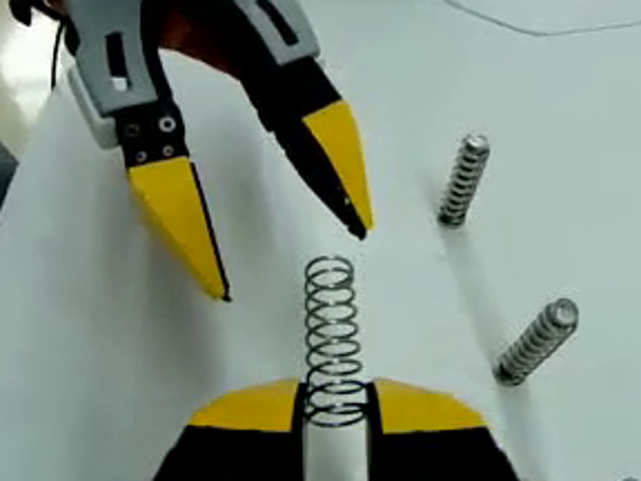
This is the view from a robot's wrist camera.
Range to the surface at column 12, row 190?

around 0.250 meters

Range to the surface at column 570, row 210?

around 0.267 meters

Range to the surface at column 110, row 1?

around 0.147 meters

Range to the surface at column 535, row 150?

around 0.301 meters

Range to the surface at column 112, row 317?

around 0.207 meters

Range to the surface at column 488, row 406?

around 0.191 meters

